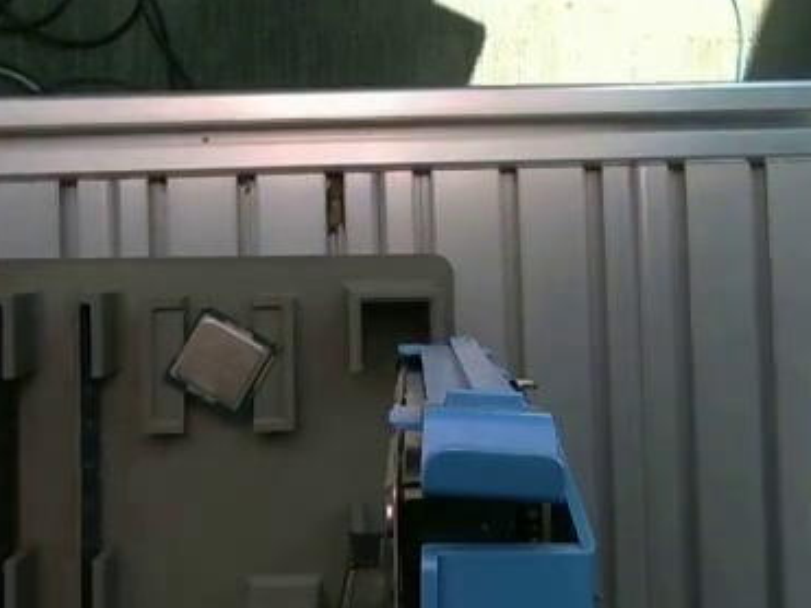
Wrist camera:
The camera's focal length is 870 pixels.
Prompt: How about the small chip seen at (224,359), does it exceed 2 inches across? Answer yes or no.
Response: No

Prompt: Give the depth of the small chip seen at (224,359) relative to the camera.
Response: 369 millimeters

